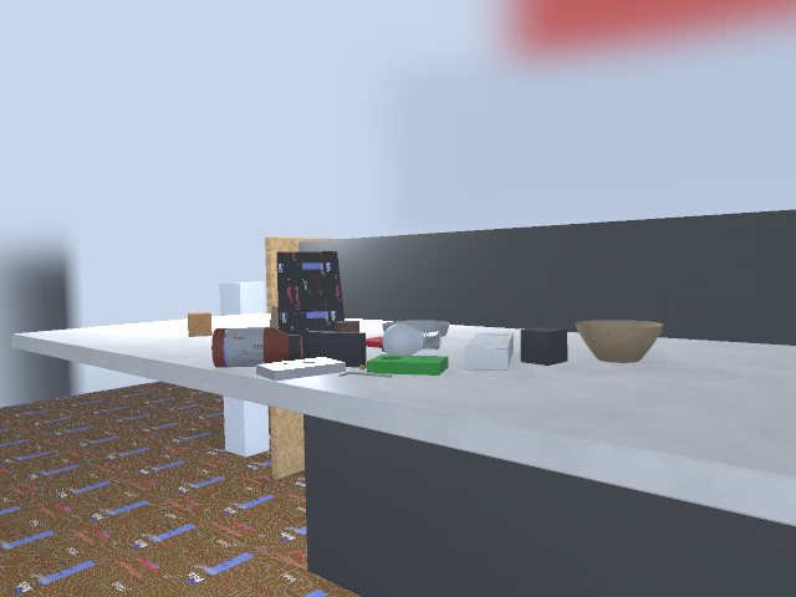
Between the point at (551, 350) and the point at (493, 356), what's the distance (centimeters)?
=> 8.4
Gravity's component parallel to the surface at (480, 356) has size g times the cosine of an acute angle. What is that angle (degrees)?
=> 0
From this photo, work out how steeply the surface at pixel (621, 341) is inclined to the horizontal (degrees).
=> 61
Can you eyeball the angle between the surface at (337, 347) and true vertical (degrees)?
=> 0
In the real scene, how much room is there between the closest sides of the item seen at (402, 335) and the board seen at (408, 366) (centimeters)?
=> 3.5
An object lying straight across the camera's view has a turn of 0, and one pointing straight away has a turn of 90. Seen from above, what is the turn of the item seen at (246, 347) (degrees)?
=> 4
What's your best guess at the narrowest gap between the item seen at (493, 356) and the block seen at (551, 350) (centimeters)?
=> 1.3
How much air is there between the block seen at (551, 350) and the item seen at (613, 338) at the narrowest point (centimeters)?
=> 1.8
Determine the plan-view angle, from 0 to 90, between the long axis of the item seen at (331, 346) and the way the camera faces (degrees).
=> 67
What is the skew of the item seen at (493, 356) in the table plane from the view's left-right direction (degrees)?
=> 77
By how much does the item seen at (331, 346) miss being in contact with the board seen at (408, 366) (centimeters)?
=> 1.7
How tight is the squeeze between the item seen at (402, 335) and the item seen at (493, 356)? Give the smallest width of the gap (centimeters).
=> 4.3
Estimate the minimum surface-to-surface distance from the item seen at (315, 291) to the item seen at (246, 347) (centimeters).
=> 1.8
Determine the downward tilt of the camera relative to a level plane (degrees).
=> 3
